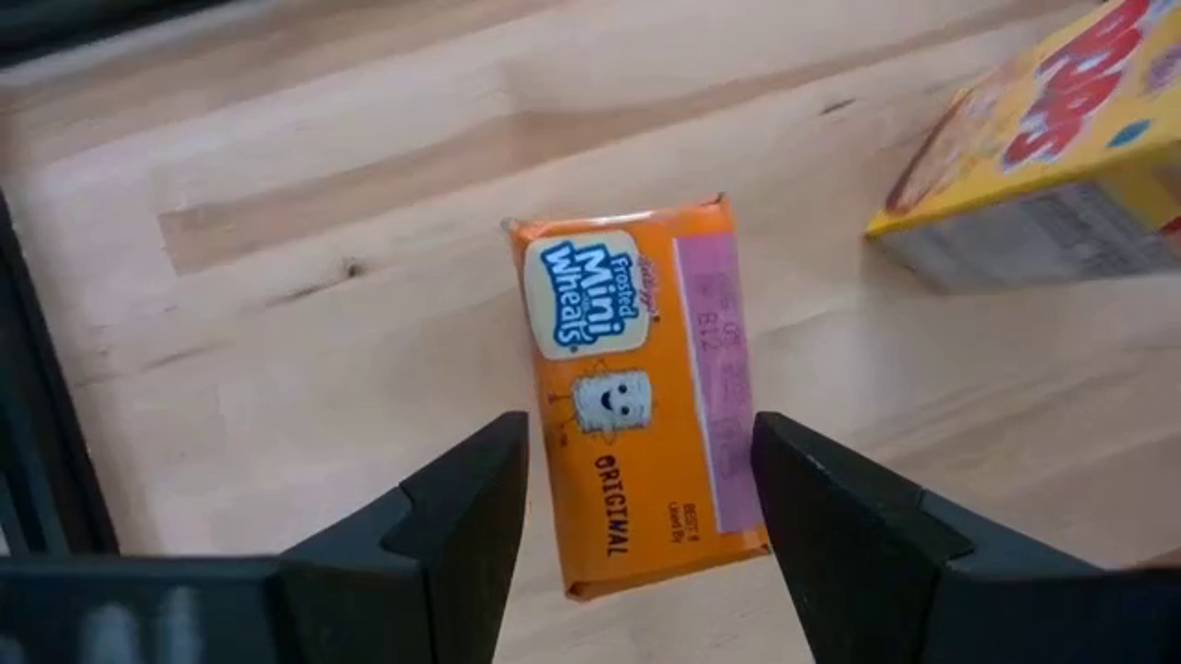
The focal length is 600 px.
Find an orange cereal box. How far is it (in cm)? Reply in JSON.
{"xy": [630, 277], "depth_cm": 10.7}
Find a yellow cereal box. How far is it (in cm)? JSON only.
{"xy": [1036, 200], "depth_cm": 15.4}
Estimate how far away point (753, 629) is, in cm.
23.4
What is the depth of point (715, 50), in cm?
23.4
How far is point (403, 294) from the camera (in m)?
0.230
